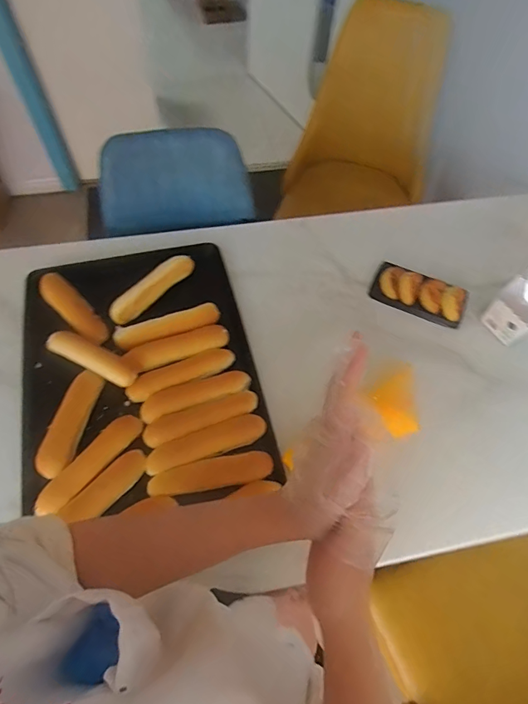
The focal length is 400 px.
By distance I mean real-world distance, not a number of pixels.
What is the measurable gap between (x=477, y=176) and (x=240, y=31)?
1.69m

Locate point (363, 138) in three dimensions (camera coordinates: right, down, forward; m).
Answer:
(0.330, -0.708, 1.345)

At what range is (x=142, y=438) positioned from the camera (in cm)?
67.4

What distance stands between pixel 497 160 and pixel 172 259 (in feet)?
4.61

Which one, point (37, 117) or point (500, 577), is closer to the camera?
point (500, 577)

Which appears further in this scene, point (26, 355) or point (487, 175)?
point (487, 175)

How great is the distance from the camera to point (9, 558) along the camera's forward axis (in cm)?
28.5

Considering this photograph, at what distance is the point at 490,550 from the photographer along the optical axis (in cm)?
87.8

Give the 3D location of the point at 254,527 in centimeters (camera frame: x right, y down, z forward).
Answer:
(-0.8, 13.8, 31.7)

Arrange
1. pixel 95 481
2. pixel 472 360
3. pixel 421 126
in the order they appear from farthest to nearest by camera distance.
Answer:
pixel 421 126 > pixel 472 360 > pixel 95 481

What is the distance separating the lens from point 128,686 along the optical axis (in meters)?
0.23

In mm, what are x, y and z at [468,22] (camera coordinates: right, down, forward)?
(766, -1233, 1515)

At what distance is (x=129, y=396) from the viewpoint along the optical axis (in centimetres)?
70.5

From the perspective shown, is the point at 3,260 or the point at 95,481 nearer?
the point at 95,481

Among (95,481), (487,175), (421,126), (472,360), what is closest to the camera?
(95,481)

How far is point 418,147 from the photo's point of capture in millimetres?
1373

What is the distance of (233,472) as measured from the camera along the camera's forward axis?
0.64 meters

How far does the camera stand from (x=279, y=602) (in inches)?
23.10

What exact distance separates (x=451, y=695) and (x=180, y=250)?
3.341ft

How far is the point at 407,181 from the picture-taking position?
143.9 cm

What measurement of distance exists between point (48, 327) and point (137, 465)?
31.9 centimetres

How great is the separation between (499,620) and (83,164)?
201.9cm

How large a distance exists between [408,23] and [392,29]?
0.146ft
